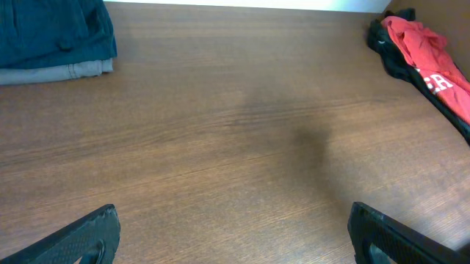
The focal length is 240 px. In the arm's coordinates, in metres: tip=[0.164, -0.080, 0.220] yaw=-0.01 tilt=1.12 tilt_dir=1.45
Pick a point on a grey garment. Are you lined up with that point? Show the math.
Grey garment: at (87, 69)
Where the gripper would land if lowered vertically: below the picture
Gap right in the picture ≈ -0.210 m
Gap up in the picture ≈ 0.297 m
Picture right, in the arm's axes = (cos(yaw), sin(yaw)) = (cos(-0.01), sin(-0.01)) = (1.000, -0.010)
Picture up, in the arm's axes = (-sin(yaw), cos(yaw)) = (0.010, 1.000)
Move = gap right * picture right + gap up * picture up = -0.210 * (1.000, -0.010) + 0.297 * (0.010, 1.000) = (-0.207, 0.299) m
New position = tip + move = (0.164, -0.080) + (-0.207, 0.299) = (-0.043, 0.219) m
Distance to move = sqrt((-0.207)^2 + 0.299^2) = 0.364 m
Lined up (within 0.02 m)? 0.364 >= 0.02, so no
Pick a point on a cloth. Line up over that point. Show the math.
Cloth: at (56, 31)
Where the gripper would land if lowered vertically: below the picture
Gap right in the picture ≈ -0.256 m
Gap up in the picture ≈ 0.326 m
Picture right, in the arm's axes = (cos(yaw), sin(yaw)) = (cos(-0.01), sin(-0.01)) = (1.000, -0.010)
Picture up, in the arm's axes = (-sin(yaw), cos(yaw)) = (0.010, 1.000)
Move = gap right * picture right + gap up * picture up = -0.256 * (1.000, -0.010) + 0.326 * (0.010, 1.000) = (-0.253, 0.329) m
New position = tip + move = (0.164, -0.080) + (-0.253, 0.329) = (-0.089, 0.249) m
Distance to move = sqrt((-0.253)^2 + 0.329^2) = 0.415 m
Lined up already (within 0.02 m)? 0.415 >= 0.02, so no
